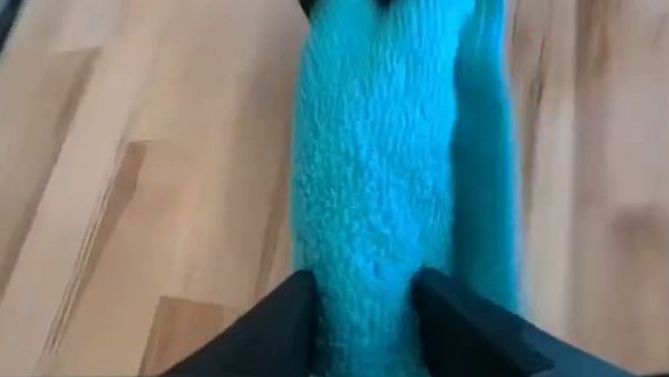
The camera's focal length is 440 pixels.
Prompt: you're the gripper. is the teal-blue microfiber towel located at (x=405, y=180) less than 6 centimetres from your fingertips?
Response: yes

